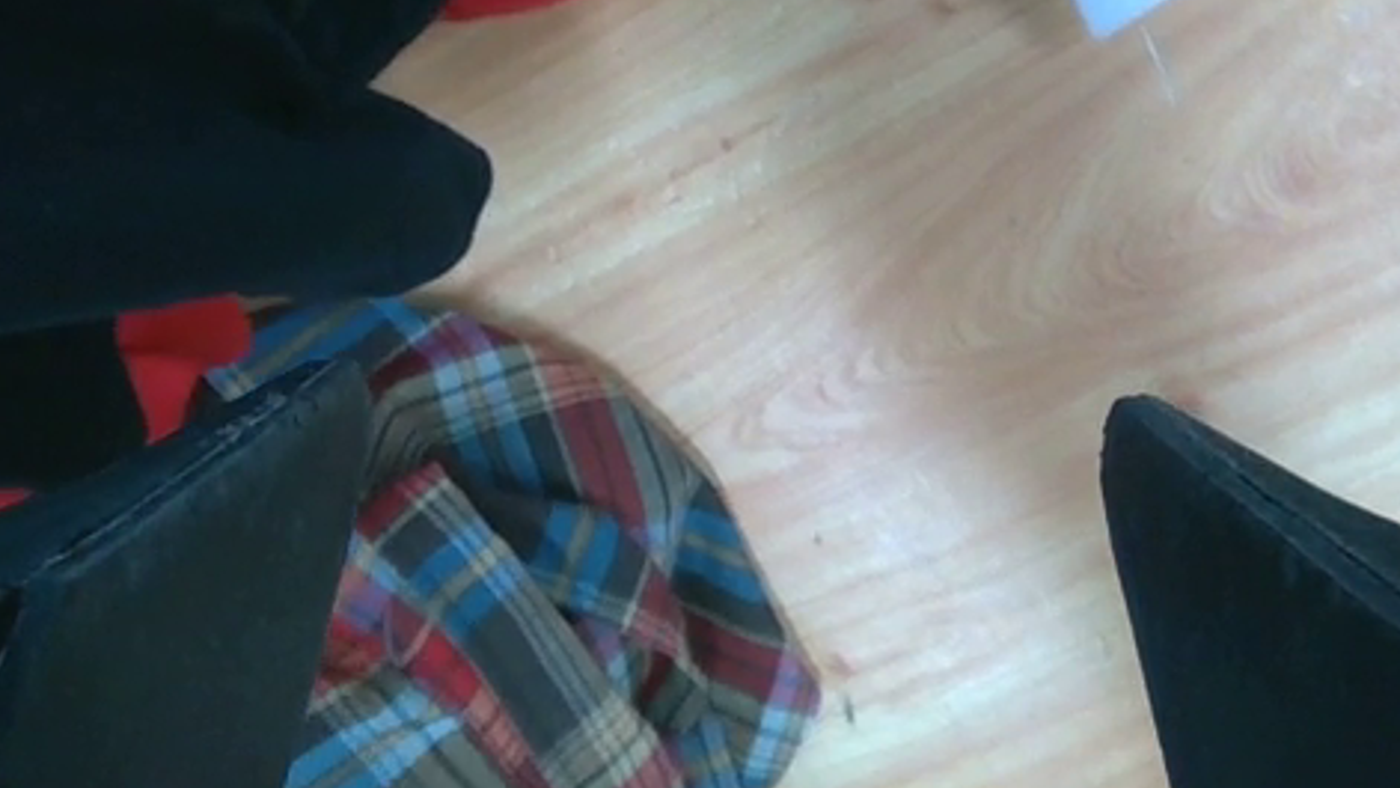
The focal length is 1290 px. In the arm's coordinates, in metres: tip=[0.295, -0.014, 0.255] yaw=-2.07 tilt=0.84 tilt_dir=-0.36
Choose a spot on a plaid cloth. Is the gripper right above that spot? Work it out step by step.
Plaid cloth: pixel (569, 685)
Where the gripper would land: (866, 269)
Offset right in the image ≈ -0.071 m
Offset up in the image ≈ -0.107 m
Image right, in the arm's axes = (cos(yaw), sin(yaw)) = (cos(-2.07), sin(-2.07)) = (-0.479, -0.878)
Image up, in the arm's axes = (-sin(yaw), cos(yaw)) = (0.878, -0.479)
Move = offset right × image right + offset up × image up = -0.071 × (-0.479, -0.878) + (-0.107) × (0.878, -0.479) = (-0.060, 0.114) m
Goal = tip + move = (0.295, -0.014) + (-0.060, 0.114) = (0.235, 0.100) m
Length of the move = √((-0.060)² + 0.114²) = 0.129 m
Lined up (within 0.02 m)? 0.129 ≥ 0.02, so no
